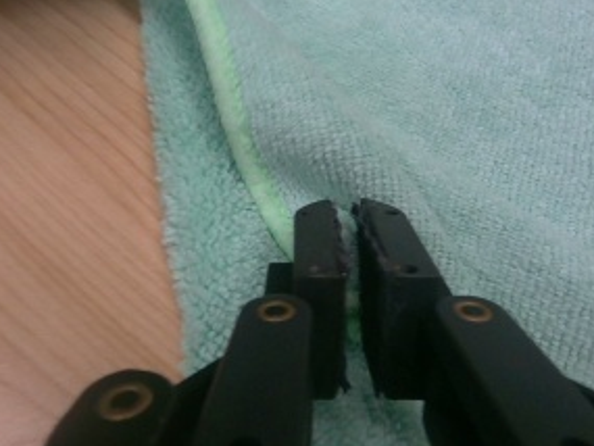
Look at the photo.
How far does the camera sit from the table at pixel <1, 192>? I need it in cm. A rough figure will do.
~14 centimeters

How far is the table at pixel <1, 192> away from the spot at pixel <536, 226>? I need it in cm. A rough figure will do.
~15 centimeters

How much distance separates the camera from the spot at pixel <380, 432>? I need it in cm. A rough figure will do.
~9 centimeters

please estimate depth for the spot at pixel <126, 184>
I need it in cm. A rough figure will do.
~14 centimeters

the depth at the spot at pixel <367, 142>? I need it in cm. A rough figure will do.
~11 centimeters

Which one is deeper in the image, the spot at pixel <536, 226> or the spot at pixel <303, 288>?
the spot at pixel <536, 226>

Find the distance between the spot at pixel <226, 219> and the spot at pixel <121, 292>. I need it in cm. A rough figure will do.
~4 centimeters

